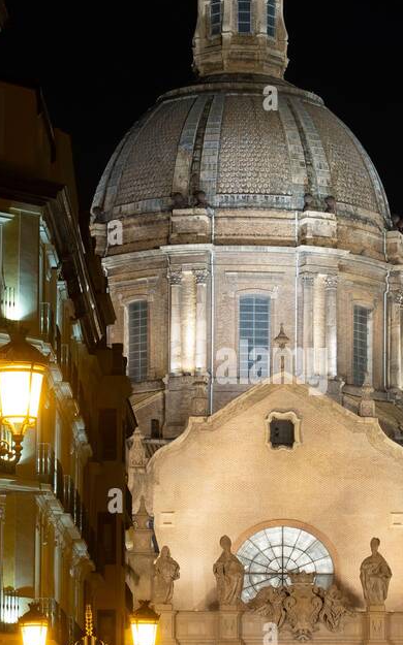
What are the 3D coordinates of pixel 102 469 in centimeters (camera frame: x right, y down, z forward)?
(-290, 431, 7888)

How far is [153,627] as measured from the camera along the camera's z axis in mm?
39399

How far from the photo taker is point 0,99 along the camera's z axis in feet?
194

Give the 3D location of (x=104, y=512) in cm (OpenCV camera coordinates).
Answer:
(-286, 562, 7933)

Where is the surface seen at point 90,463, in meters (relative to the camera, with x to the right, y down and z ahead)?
(-3.19, 4.07, 77.27)

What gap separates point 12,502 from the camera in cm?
5831

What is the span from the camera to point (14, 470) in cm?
5564

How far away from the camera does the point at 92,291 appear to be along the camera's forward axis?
77.6m

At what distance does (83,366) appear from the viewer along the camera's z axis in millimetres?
74989

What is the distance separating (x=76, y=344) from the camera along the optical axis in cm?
7188

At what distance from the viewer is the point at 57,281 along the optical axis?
6450 cm

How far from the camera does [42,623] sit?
1471 inches
